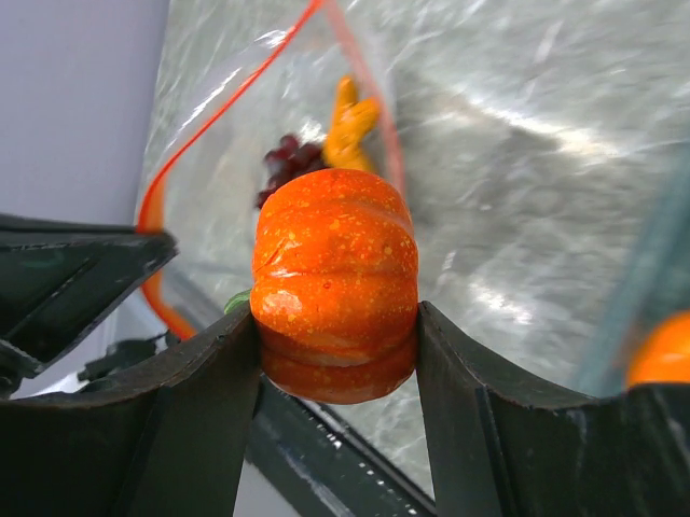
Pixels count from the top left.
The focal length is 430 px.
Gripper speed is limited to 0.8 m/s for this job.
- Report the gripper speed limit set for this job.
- 0.8 m/s
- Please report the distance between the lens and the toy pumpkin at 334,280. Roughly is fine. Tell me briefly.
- Estimated at 117 millimetres.
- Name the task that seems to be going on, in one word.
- Bagging
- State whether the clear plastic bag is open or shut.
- Open
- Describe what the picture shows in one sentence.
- A black two-fingered gripper holds a shiny orange pumpkin-like object above a clear plastic bag with an orange-red rim, which contains a dark red grape-like bunch and a yellow-orange item, over a mottled grey surface.
